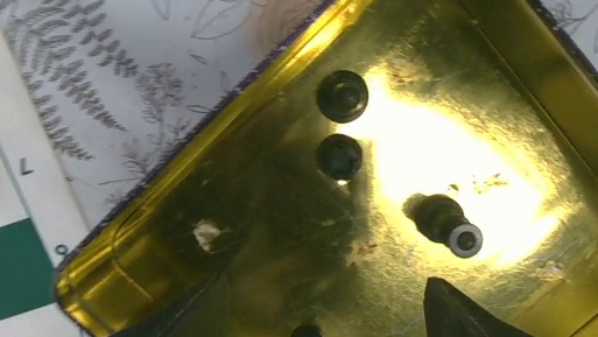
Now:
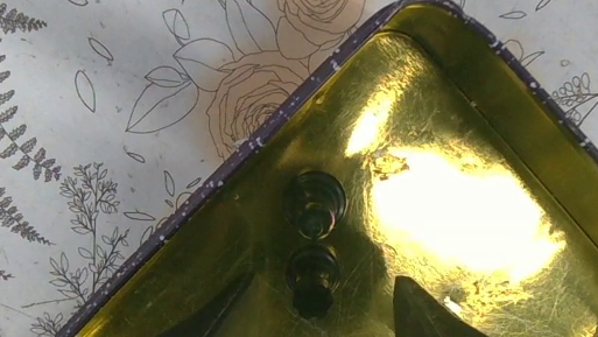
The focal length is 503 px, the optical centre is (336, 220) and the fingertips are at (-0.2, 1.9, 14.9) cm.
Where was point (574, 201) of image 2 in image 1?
[560, 110]
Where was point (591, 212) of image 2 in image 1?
[576, 121]
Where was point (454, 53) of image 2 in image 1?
out of view
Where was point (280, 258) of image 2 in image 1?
[312, 145]
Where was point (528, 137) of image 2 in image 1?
[523, 48]
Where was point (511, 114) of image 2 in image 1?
[508, 27]
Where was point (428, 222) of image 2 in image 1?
[435, 121]
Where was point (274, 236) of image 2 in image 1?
[307, 127]
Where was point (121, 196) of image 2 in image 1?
[185, 92]
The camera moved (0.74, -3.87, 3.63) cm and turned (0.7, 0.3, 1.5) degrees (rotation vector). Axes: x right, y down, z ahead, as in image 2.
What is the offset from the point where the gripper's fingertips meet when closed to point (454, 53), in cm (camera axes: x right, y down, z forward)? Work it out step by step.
In image 1: out of view, so can't triangulate
Depth by eye ≈ 13.1 cm
Right of the camera = (x − centre x) × depth ÷ focal length = (454 − 336) × 13.1 ÷ 503 = 3.1 cm
Down from the camera = (y − centre y) × depth ÷ focal length = (53 − 220) × 13.1 ÷ 503 = -4.3 cm
Offset = (right, down, depth) − fingertips = (3.1, -4.3, 13.1) − (-0.2, 1.9, 14.9) = (3.3, -6.2, -1.8) cm
Between the fingers? no
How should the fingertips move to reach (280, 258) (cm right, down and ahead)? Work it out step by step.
In image 1: (312, 145)
Lens distortion: small
Corrected for the turn = (312, 145) rotated by (-0.7, -0.3, -1.5) degrees = (308, 152)
Parallax in y = 152 − 258 = -106 px
Pixels from centre = 152 − 220 = -68 px
Depth = (focal length × move down − pixels from centre × move ahead) ÷ parallax = (503 × (-3.87) − (-68) × 3.63) ÷ (-106) = (-1946.61 − (-246.84)) ÷ (-106) = -1699.77 ÷ (-106) = 16.0 cm
Right of the camera = (x − centre x) × depth ÷ focal length = (280 − 336) × 16.0 ÷ 503 = -1.8 cm
Down from the camera = (y − centre y) × depth ÷ focal length = (258 − 220) × 16.0 ÷ 503 = 1.2 cm
Offset = (right, down, depth) − fingertips = (-1.8, 1.2, 16.0) − (-0.2, 1.9, 14.9) = (-1.6, -0.7, 1.1) cm
Between the fingers? maybe
